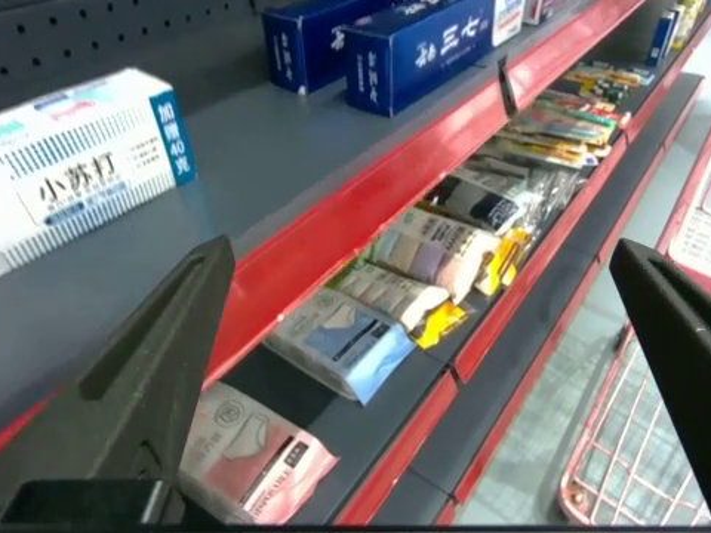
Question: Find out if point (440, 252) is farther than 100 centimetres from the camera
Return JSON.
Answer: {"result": false}

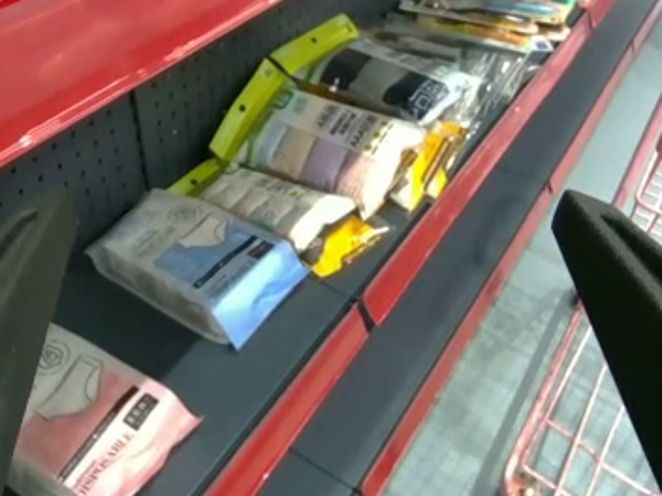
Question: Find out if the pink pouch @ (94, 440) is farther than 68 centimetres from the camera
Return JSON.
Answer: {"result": false}

